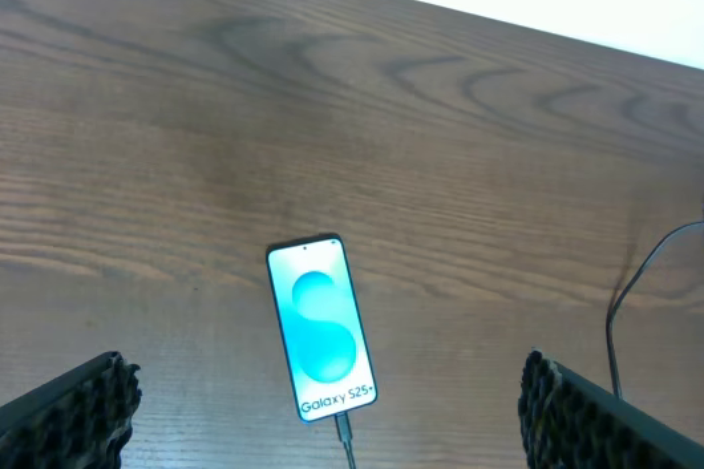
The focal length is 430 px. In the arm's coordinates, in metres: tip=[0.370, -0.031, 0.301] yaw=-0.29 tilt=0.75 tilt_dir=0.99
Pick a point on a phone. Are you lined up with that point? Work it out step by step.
Phone: pixel (334, 383)
Spot straight below the gripper: (240, 351)
Offset right in the image: about 0.084 m
Offset up in the image: about -0.027 m
Image right, in the arm's axes = (cos(yaw), sin(yaw)) = (cos(-0.29), sin(-0.29)) = (0.958, -0.286)
Image up, in the arm's axes = (-sin(yaw), cos(yaw)) = (0.286, 0.958)
Move = offset right * image right + offset up * image up = 0.084 * (0.958, -0.286) + (-0.027) * (0.286, 0.958) = (0.073, -0.050) m
New position = tip + move = (0.370, -0.031) + (0.073, -0.050) = (0.443, -0.081) m
Distance to move = sqrt(0.073^2 + (-0.050)^2) = 0.088 m
Lined up (within 0.02 m)? 0.088 >= 0.02, so no
